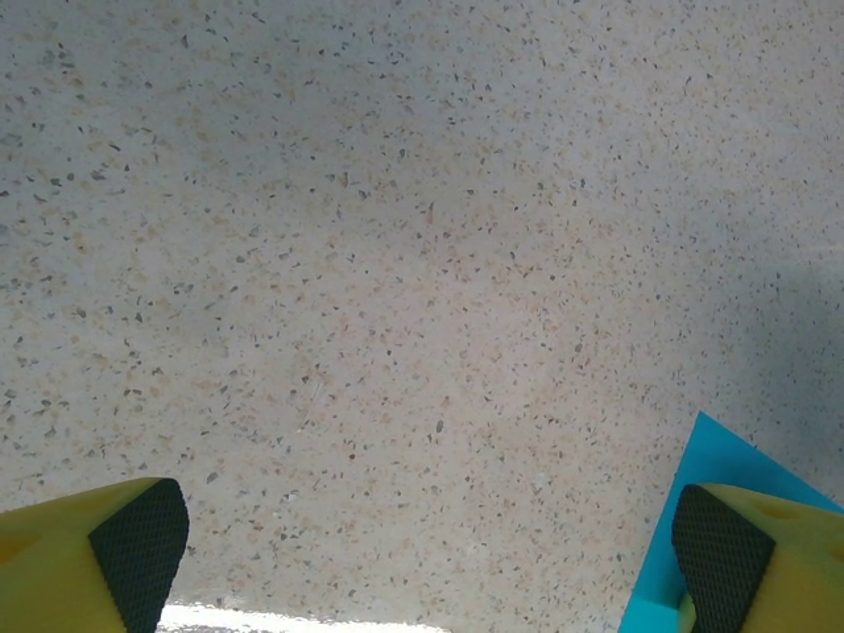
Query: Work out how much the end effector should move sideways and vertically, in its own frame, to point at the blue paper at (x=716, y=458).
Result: Move the gripper 17.4 cm right and 14.4 cm down.
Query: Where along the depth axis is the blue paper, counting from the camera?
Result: The blue paper sits about 30.8 cm away.
